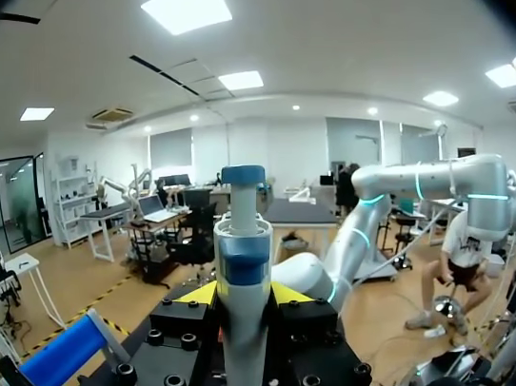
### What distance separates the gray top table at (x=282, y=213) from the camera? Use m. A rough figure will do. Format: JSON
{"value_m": 2.06}

